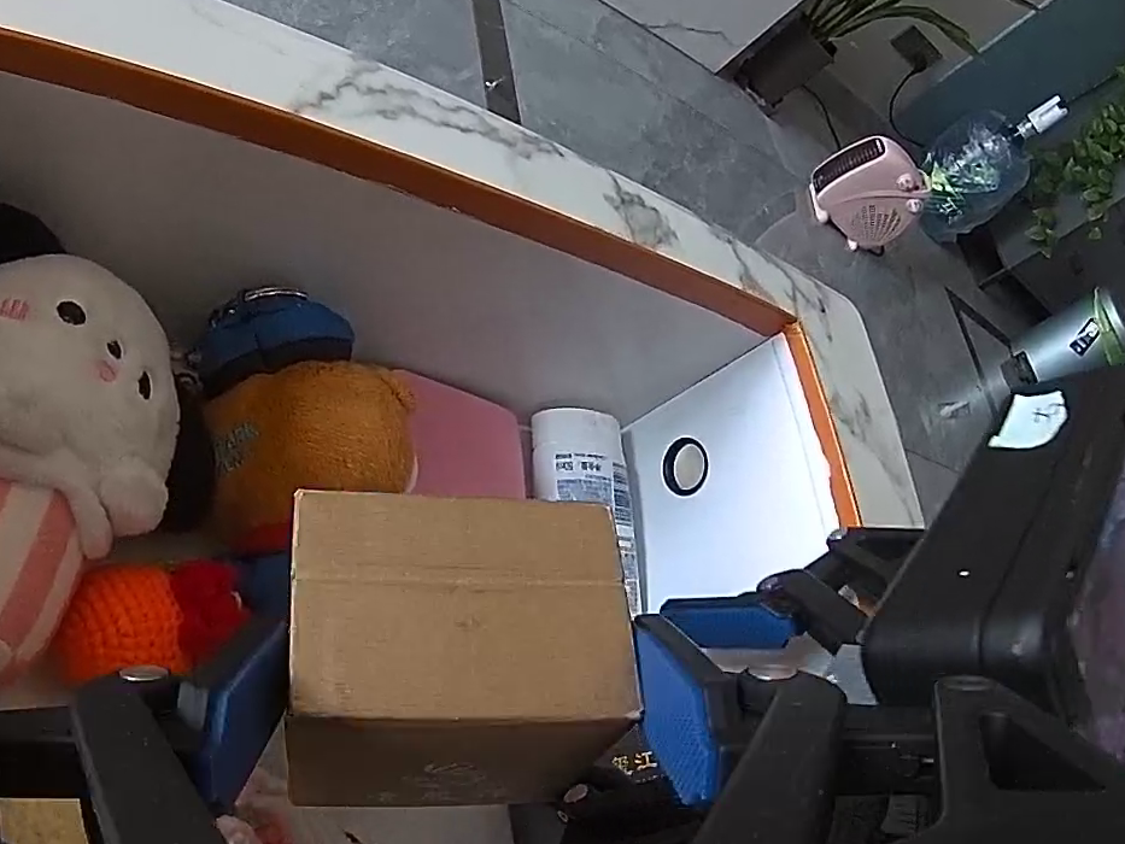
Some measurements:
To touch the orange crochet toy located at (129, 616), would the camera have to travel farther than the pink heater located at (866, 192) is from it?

No.

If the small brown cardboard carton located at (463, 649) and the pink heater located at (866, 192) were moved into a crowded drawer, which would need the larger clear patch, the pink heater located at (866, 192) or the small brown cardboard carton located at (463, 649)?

The pink heater.

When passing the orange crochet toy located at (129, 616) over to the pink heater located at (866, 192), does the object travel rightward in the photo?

Yes.

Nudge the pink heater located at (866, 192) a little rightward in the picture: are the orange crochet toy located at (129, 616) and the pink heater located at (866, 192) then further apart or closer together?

Further apart.

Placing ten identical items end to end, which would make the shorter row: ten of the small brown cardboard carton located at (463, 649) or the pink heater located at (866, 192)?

The small brown cardboard carton.

